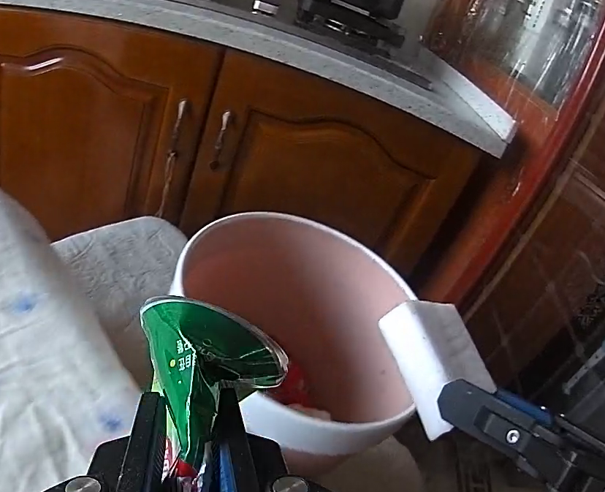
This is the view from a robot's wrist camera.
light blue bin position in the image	Not in view
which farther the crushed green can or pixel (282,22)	Pixel (282,22)
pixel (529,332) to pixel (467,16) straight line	81.1 cm
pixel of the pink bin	(321,284)
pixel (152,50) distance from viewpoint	60.2 cm
